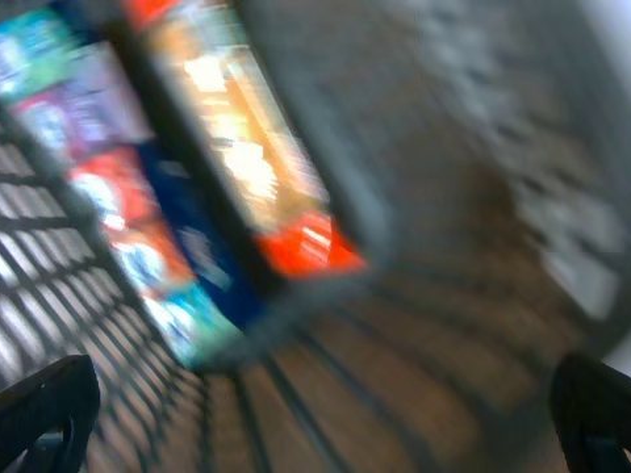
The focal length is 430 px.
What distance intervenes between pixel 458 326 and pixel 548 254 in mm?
140

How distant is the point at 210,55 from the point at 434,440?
0.45m

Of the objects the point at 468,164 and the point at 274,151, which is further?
the point at 468,164

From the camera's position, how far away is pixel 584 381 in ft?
0.26

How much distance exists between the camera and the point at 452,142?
0.48m

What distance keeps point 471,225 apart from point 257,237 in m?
0.27

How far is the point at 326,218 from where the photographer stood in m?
0.37

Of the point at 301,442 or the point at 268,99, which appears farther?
the point at 301,442

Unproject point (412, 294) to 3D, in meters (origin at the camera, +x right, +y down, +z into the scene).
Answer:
(0.106, 0.064, 0.463)

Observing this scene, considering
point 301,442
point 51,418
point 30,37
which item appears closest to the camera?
point 51,418

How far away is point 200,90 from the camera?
34.5 cm

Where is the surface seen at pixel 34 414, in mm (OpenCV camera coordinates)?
(-49, 31, 75)

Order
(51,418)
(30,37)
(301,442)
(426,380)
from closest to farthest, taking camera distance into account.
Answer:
(51,418) < (30,37) < (301,442) < (426,380)

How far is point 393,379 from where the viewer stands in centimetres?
45.5

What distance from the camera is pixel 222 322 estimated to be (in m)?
0.34

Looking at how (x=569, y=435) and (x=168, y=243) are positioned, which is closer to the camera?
(x=569, y=435)

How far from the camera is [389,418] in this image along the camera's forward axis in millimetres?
452

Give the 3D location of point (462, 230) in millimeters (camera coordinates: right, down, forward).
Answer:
(168, -7, 483)

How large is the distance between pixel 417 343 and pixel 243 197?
9.95 inches

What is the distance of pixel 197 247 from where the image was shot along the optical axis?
1.105 ft

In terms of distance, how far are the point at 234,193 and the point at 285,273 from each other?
3.08 inches

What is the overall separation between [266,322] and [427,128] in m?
0.28

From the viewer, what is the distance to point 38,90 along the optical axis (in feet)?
1.06
